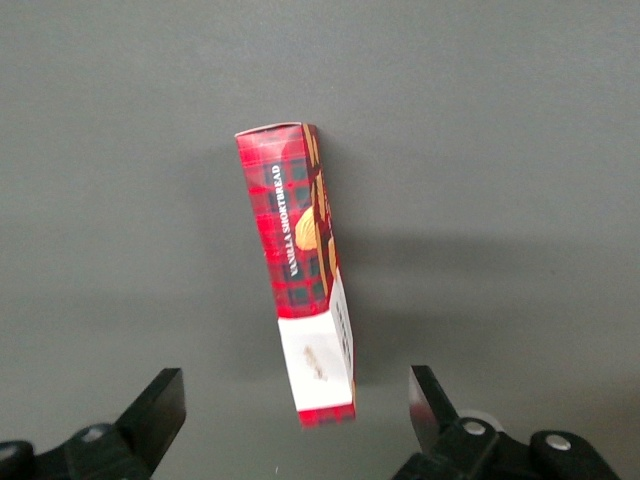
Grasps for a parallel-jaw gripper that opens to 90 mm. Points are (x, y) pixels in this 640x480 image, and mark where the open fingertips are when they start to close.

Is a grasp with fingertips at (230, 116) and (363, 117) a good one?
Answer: No

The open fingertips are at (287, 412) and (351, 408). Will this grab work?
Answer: No

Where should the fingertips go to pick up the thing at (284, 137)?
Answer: [[264, 285], [343, 272]]

